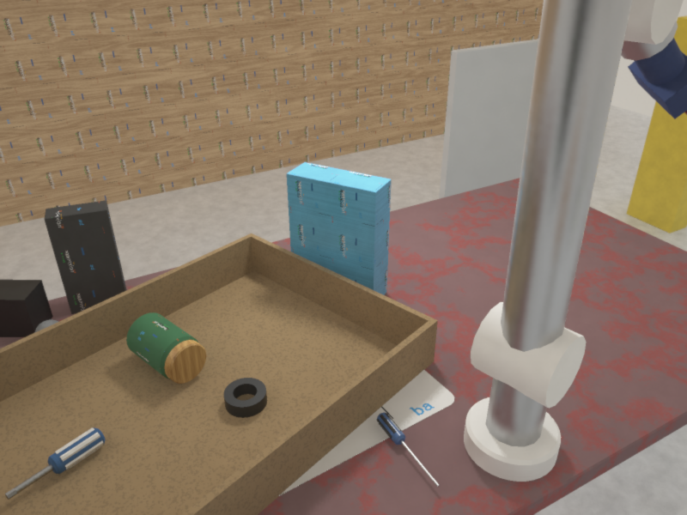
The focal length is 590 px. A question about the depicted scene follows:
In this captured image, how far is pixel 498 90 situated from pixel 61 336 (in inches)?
79.67

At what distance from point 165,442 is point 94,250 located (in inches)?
14.19

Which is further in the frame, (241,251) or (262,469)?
(241,251)

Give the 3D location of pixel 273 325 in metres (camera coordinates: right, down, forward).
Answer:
(-0.112, 0.109, 0.947)

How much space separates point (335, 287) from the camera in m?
0.948

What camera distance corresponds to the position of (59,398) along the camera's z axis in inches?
31.75

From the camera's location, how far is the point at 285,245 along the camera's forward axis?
1.183m

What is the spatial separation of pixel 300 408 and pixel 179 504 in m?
0.193

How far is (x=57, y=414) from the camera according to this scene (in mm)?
782

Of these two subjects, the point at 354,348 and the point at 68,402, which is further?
the point at 354,348

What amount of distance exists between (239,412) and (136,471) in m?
0.140

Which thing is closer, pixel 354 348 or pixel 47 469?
pixel 47 469

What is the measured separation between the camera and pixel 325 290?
38.19 inches

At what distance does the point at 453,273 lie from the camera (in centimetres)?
108.7

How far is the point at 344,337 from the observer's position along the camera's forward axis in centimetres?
91.9

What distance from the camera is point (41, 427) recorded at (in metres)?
0.762

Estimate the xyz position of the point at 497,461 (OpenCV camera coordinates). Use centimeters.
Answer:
(17.7, 23.4, 68.0)

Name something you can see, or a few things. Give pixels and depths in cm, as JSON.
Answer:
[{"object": "screwdriver", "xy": [398, 437], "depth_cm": 72.8}, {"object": "jar", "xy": [166, 348], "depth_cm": 80.4}, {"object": "box", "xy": [85, 253], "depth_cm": 93.9}]
